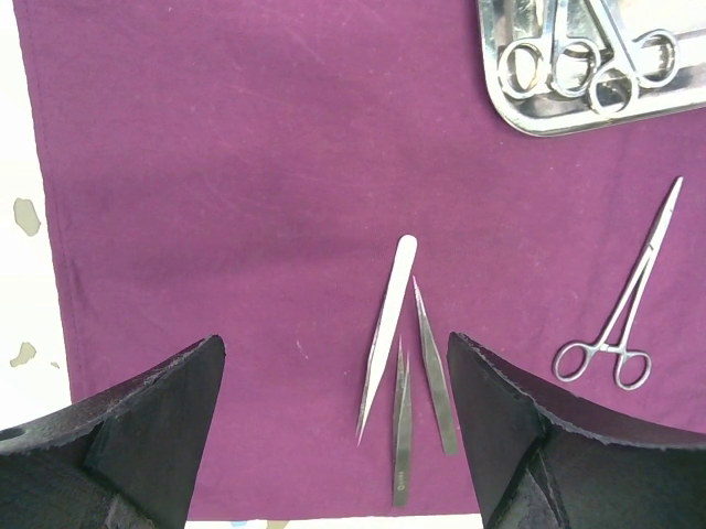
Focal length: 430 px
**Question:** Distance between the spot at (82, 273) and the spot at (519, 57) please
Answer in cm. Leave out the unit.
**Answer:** 25.5

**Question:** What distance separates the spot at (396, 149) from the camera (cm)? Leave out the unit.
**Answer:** 22.6

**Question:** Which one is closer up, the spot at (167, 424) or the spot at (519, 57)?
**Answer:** spot at (167, 424)

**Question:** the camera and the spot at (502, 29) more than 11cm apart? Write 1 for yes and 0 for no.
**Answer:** 1

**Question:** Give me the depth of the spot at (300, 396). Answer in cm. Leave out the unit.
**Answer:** 26.4

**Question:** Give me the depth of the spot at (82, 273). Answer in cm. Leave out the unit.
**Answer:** 22.8

